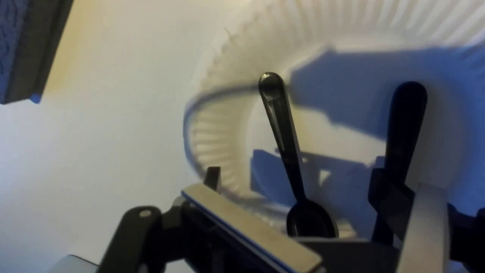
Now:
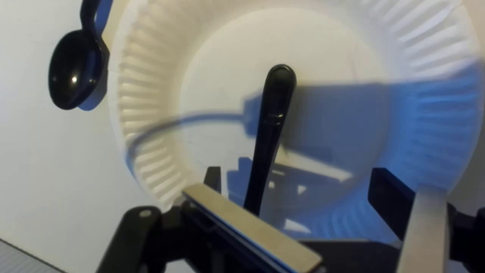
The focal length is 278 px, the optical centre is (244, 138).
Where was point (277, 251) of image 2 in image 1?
on the gripper
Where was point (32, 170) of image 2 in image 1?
hidden
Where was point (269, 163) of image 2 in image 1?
moved
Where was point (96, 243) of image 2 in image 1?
out of view
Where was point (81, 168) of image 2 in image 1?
hidden
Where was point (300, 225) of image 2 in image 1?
hidden
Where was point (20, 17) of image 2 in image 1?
[129, 95]
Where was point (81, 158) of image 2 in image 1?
hidden
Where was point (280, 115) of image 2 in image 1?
moved
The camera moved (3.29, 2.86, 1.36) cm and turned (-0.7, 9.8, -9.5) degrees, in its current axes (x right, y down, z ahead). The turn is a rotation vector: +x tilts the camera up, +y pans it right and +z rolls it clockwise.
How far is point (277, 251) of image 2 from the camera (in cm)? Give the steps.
Match in image 1: it moves with the camera, so can't triangulate
Depth ≈ 7.9 cm
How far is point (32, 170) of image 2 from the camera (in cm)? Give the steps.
Match in image 1: hidden, so can't triangulate
Depth ≈ 23.9 cm
